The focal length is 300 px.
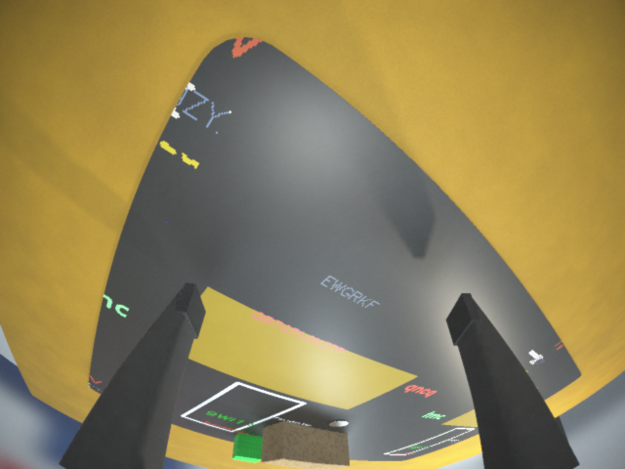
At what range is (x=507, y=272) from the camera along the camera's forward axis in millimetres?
129

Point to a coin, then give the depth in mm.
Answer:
[338,423], 245 mm

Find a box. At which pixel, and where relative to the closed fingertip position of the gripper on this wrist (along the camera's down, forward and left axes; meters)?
[304, 447], offset (0.174, 0.114, 0.016)

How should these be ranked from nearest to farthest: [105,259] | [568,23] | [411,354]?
1. [568,23]
2. [105,259]
3. [411,354]

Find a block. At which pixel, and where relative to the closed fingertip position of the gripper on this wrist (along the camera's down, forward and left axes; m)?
(247, 447), offset (0.210, 0.147, 0.080)

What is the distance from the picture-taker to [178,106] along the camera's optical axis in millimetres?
82

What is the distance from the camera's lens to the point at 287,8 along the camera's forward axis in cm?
6.6

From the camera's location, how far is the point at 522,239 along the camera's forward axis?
11.8 centimetres

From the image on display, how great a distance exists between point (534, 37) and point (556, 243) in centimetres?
10.5

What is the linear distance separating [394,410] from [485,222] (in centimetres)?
21.1

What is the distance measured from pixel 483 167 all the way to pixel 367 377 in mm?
156

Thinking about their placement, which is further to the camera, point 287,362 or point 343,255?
point 287,362

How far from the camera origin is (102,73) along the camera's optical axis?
0.236 ft

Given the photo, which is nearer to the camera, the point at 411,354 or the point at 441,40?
the point at 441,40

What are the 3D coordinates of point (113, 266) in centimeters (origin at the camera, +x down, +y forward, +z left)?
(1.6, 12.2, 9.8)

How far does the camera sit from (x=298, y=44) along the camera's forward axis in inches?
2.88

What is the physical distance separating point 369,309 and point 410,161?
7.6 centimetres

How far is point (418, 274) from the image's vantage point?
0.127m

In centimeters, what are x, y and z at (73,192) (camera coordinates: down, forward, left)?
(-1.8, 9.8, 10.4)

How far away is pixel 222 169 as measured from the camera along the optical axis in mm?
96
